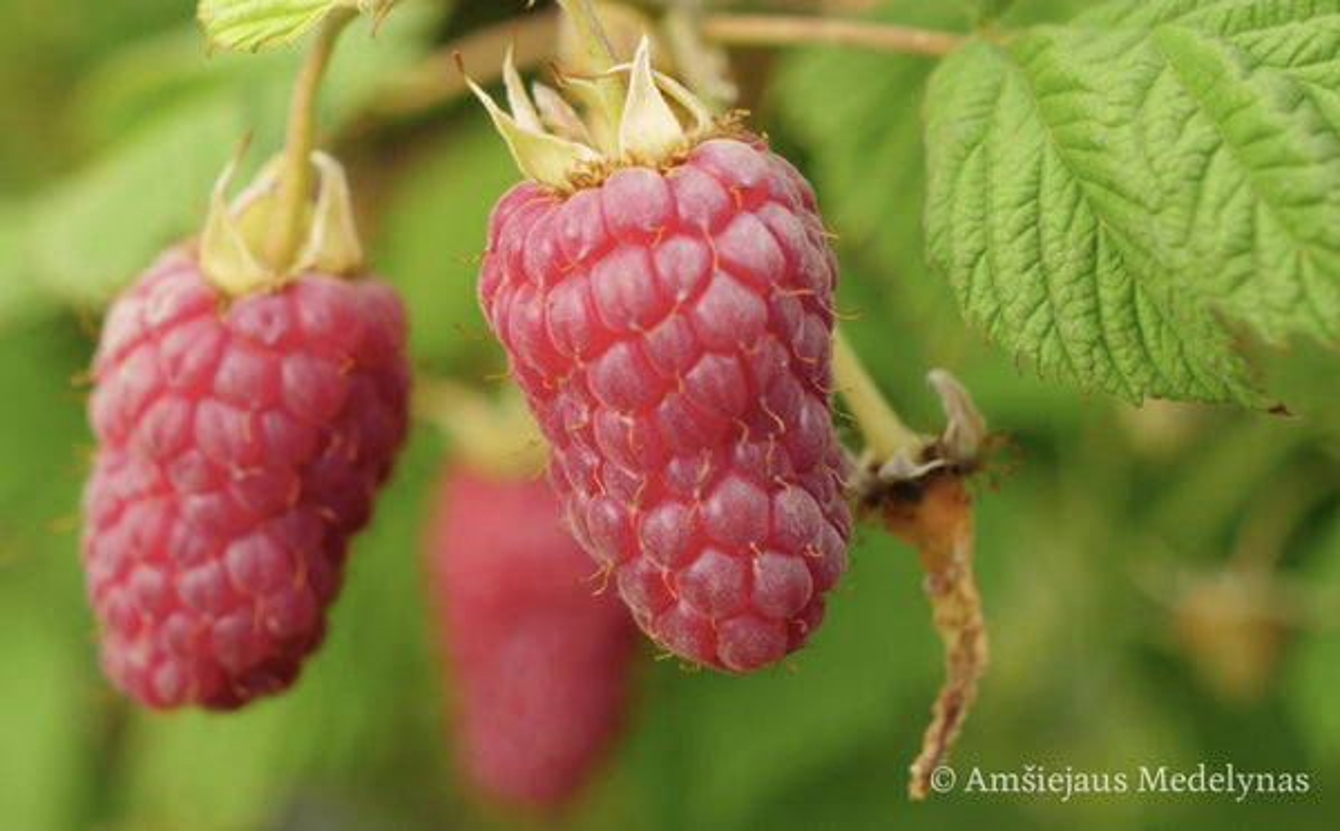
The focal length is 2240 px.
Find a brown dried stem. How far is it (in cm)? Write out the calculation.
Position in the image: (950, 602)
Edge pixels: (923, 798), (934, 472)
Apparent size = sqrt((934 - 923)**2 + (798 - 472)**2) = 326 px
Real size ~ 2.3 cm
Depth = focal length * real size / apparent size = 2240 * 2.3 / 326 = 15.8 cm
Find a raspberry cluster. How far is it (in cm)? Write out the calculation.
Position in the image: (231, 472)
Edge pixels: (168, 704), (293, 280)
Apparent size = sqrt((293 - 168)**2 + (704 - 280)**2) = 442 px
Real size ~ 3.3 cm
Depth = focal length * real size / apparent size = 2240 * 3.3 / 442 = 16.7 cm
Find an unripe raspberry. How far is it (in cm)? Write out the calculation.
Position in the image: (677, 367)
Edge pixels: (633, 63), (758, 666)
Apparent size = sqrt((758 - 633)**2 + (666 - 63)**2) = 616 px
Real size ~ 4.0 cm
Depth = focal length * real size / apparent size = 2240 * 4.0 / 616 = 14.5 cm
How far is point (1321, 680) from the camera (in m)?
0.24
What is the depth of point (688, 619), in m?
0.15
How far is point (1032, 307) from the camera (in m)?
0.15
